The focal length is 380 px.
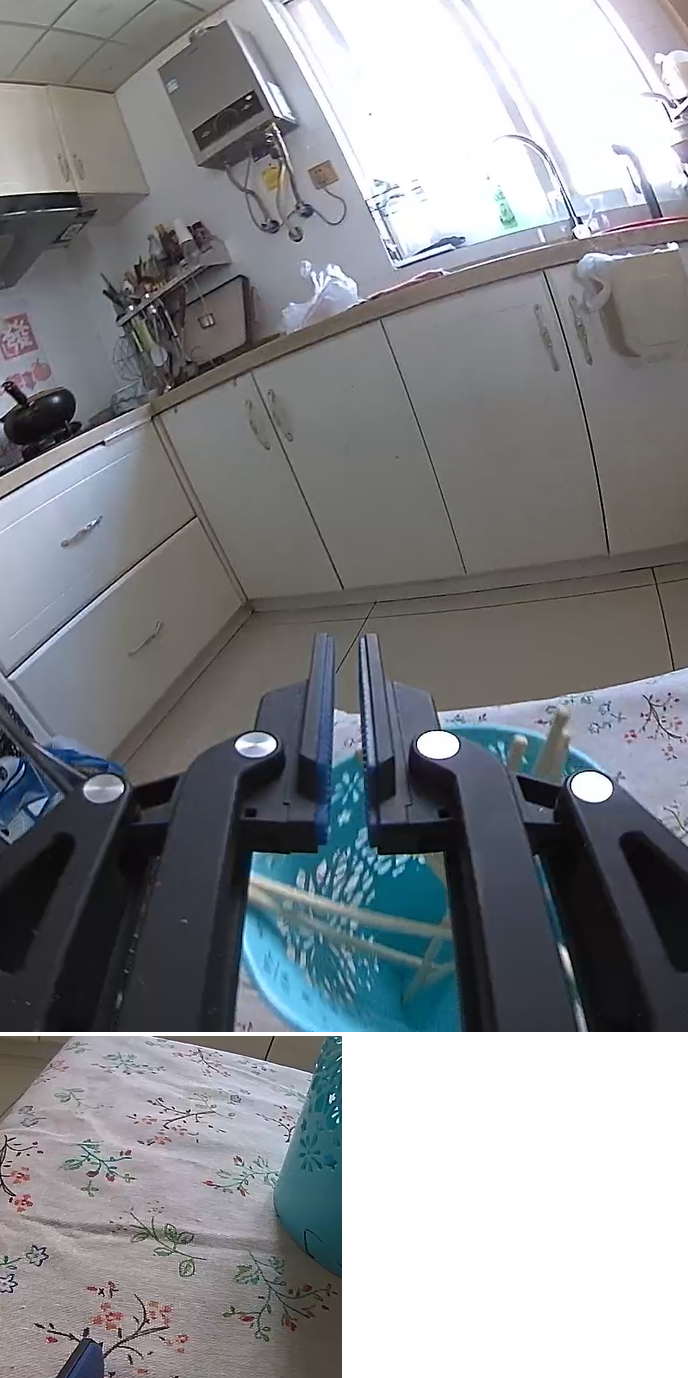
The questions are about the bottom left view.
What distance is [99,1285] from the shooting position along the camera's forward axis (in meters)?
0.15

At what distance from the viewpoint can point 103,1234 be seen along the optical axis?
166 millimetres

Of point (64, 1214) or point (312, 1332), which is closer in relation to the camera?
point (312, 1332)

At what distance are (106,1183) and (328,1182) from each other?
0.11 metres

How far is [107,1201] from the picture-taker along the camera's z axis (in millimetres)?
181

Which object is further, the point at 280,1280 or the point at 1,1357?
the point at 280,1280

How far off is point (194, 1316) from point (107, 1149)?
0.11 meters

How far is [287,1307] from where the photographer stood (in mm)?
156

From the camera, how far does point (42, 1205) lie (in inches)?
6.75

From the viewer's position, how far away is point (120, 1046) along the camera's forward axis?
0.32 meters

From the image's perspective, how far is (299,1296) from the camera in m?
0.16

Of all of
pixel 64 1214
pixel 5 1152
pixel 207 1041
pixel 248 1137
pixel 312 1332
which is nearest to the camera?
pixel 312 1332

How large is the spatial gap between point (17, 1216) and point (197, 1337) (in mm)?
95

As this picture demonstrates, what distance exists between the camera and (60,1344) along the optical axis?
126 mm

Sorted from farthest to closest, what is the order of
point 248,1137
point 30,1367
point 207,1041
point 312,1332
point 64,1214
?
1. point 207,1041
2. point 248,1137
3. point 64,1214
4. point 312,1332
5. point 30,1367

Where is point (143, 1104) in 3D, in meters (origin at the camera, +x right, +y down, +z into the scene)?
(-0.020, -0.069, 0.252)

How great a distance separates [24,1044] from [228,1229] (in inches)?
50.46

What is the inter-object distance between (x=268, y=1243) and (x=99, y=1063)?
0.20 meters

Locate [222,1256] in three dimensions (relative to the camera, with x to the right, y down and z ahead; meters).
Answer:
(0.023, 0.022, 0.170)

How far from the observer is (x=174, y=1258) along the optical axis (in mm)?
165

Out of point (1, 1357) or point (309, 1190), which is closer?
point (1, 1357)

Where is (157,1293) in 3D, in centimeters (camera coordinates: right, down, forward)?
(-0.6, 3.4, 15.0)

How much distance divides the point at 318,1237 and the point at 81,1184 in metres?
0.12
